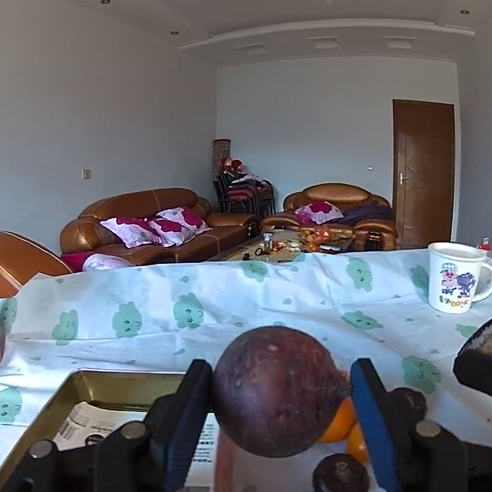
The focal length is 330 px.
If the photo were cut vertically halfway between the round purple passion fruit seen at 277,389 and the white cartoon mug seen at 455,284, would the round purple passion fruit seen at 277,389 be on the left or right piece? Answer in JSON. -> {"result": "left"}
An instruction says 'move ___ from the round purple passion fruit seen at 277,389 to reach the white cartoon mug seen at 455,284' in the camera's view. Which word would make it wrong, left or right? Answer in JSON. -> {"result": "left"}
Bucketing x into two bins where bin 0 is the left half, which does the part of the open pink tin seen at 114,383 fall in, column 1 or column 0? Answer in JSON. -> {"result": "column 0"}
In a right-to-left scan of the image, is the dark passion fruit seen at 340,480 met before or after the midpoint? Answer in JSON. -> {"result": "before"}
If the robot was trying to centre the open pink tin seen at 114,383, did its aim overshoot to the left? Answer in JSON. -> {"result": "no"}
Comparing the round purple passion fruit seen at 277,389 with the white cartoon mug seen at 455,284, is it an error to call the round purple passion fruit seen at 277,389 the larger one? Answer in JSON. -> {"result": "yes"}
